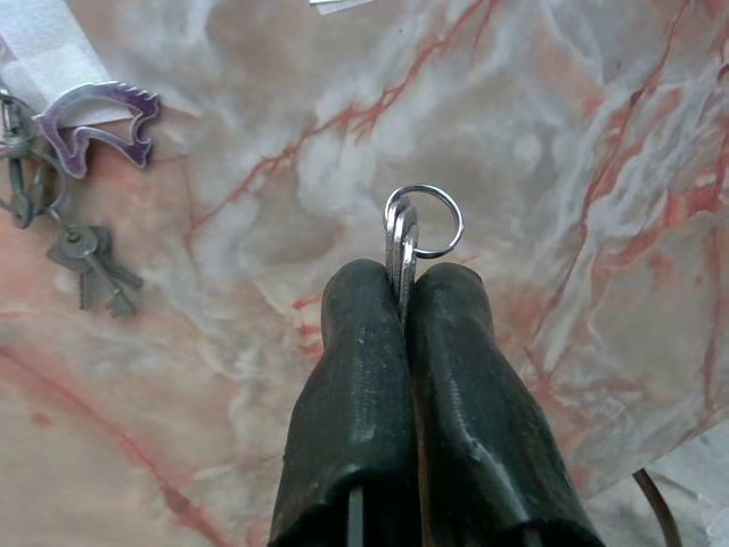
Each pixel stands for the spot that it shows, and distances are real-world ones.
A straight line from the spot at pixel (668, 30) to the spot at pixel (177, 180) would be 14.4 inches long.
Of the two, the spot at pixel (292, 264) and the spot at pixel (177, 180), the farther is the spot at pixel (292, 264).
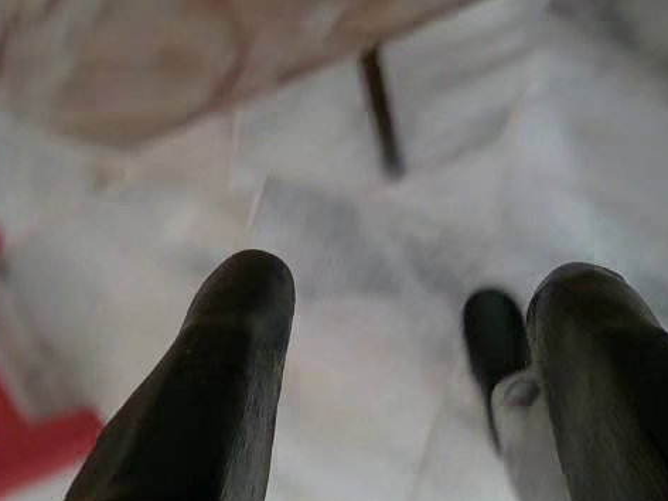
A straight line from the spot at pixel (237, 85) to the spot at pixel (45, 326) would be 20.2 inches long.
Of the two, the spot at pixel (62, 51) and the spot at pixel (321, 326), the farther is the spot at pixel (321, 326).
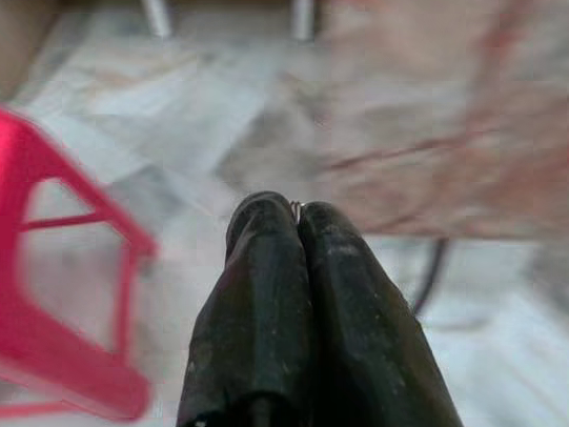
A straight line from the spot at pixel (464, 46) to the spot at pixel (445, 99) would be 2.2 inches long.
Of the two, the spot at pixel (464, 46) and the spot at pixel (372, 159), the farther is the spot at pixel (372, 159).
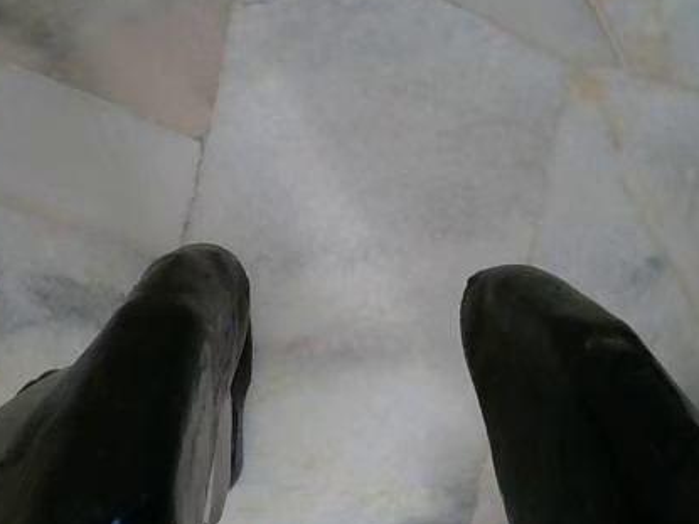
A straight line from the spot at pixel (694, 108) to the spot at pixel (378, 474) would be 18.5 inches long.
